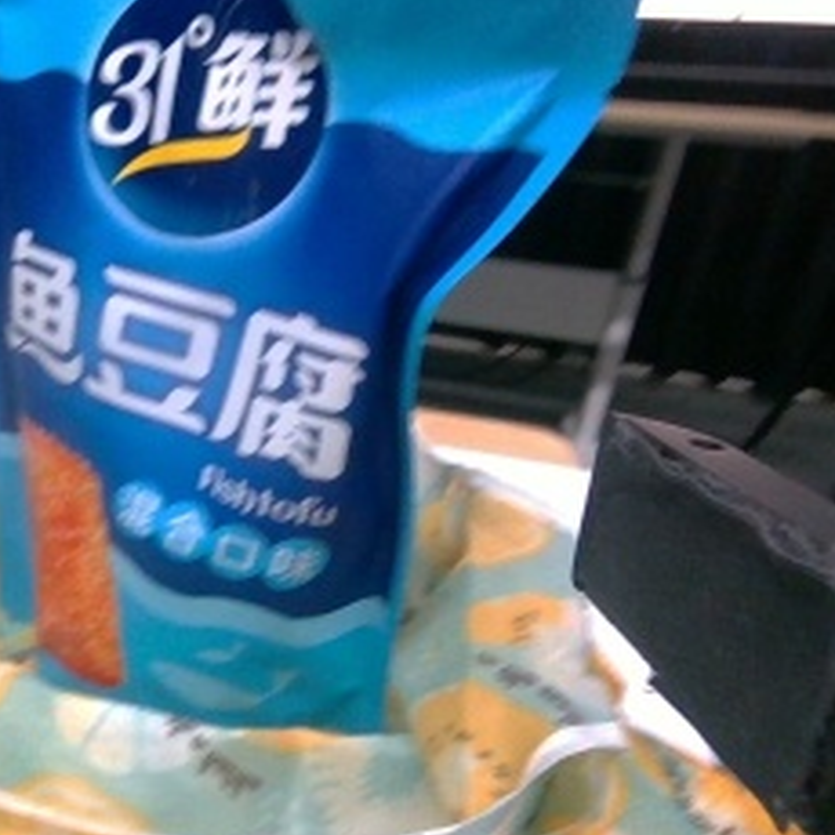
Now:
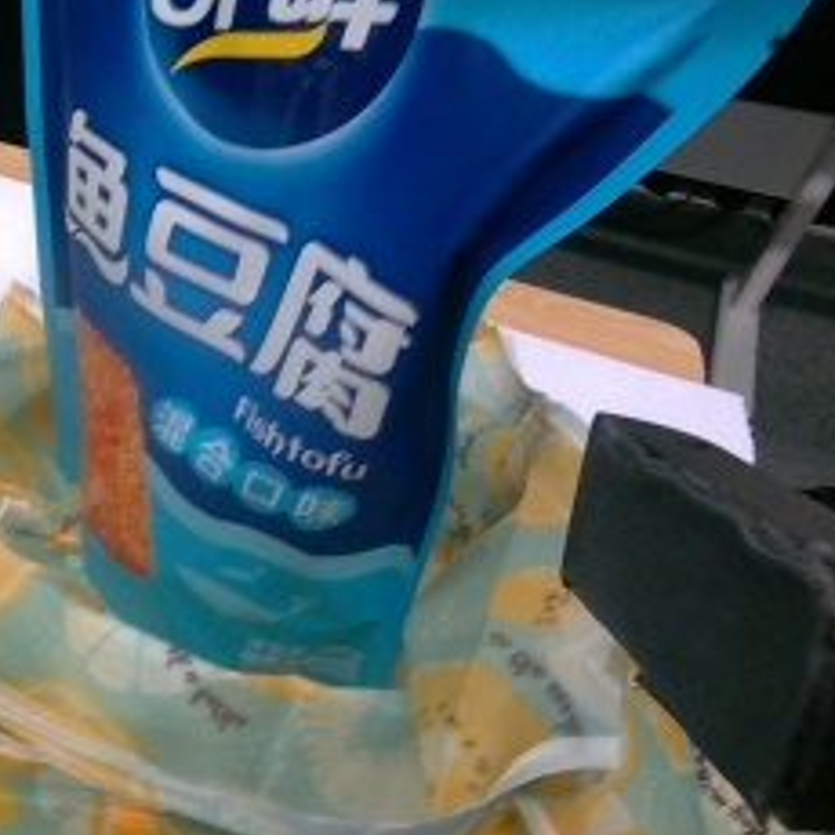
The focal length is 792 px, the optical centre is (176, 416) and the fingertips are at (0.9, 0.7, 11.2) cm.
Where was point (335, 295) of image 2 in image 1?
[287, 349]
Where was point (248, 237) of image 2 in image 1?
[197, 316]
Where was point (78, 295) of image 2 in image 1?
[25, 409]
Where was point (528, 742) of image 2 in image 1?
[537, 738]
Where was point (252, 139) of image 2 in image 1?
[194, 230]
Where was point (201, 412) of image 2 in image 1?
[167, 488]
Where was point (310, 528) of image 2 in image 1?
[286, 587]
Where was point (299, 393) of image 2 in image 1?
[263, 447]
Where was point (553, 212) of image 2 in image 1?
[465, 246]
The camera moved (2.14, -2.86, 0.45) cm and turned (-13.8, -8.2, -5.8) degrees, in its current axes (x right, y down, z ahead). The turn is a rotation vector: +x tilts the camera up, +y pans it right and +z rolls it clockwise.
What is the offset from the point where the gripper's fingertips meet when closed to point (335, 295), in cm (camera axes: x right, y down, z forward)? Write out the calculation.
Match in image 1: (287, 349)
Lens distortion: small
Without the rotation = (287, 349) rotated by (13.8, 8.2, 5.8) degrees = (432, 162)
Parallax in y = 162 - 295 = -133 px
Pixels from centre = 162 - 416 = -254 px
Depth = (focal length * move down - pixels from centre * move ahead) / parallax = (792 * (-2.86) - (-254) * 0.45) / (-133) = (-2265.12 - (-114.3)) / (-133) = -2150.82 / (-133) = 16.2 cm
Right of the camera = (x - centre x) * depth / focal length = (335 - 176) * 16.2 / 792 = 3.3 cm
Down from the camera = (y - centre y) * depth / focal length = (295 - 416) * 16.2 / 792 = -2.5 cm
Offset = (right, down, depth) - fingertips = (3.3, -2.5, 16.2) - (0.9, 0.7, 11.2) = (2.4, -3.2, 5.0) cm
Would the fingertips close on that exact spot? no
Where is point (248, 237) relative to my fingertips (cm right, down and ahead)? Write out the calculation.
Match in image 1: (197, 316)
Lens distortion: small
Without the rotation = (197, 316) rotated by (13.8, 8.2, 5.8) degrees = (338, 118)
Parallax in y = 118 - 237 = -119 px
Pixels from centre = 118 - 416 = -298 px
Depth = (focal length * move down - pixels from centre * move ahead) / parallax = (792 * (-2.86) - (-298) * 0.45) / (-119) = (-2265.12 - (-134.1)) / (-119) = -2131.02 / (-119) = 17.9 cm
Right of the camera = (x - centre x) * depth / focal length = (248 - 176) * 17.9 / 792 = 1.6 cm
Down from the camera = (y - centre y) * depth / focal length = (237 - 416) * 17.9 / 792 = -4.0 cm
Offset = (right, down, depth) - fingertips = (1.6, -4.0, 17.9) - (0.9, 0.7, 11.2) = (0.7, -4.7, 6.7) cm
Would the fingertips close on that exact spot? no
